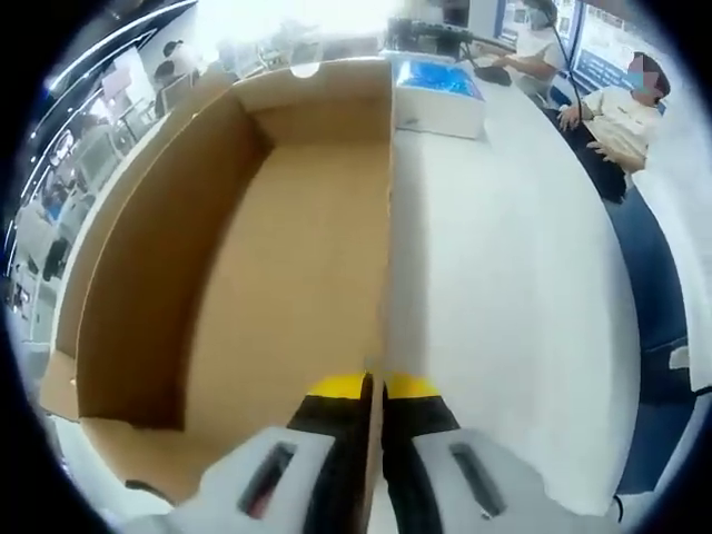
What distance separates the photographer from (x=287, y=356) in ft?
0.43

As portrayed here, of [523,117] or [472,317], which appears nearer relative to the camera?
[472,317]

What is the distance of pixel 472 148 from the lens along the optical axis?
21.6 cm

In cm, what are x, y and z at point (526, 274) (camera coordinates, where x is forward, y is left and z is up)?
(14.9, -12.0, -0.3)

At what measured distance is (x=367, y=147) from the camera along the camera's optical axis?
21.4 centimetres

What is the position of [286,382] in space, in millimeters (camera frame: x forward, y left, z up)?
(123, 48, -66)

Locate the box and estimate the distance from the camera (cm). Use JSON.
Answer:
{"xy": [267, 246], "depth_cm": 16.7}

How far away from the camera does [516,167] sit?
203 millimetres

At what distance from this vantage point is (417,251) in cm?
16.2

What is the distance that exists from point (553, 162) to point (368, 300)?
295 mm

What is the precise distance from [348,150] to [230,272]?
0.16 m

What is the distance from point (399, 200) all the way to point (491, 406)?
0.539 ft

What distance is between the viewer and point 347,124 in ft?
0.65

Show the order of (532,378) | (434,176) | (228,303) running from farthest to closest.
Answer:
(434,176), (228,303), (532,378)

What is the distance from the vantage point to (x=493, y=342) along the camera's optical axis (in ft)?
0.43

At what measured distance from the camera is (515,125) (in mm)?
249

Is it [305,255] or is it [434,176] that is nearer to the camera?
[305,255]

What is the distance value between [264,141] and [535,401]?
13.50 inches
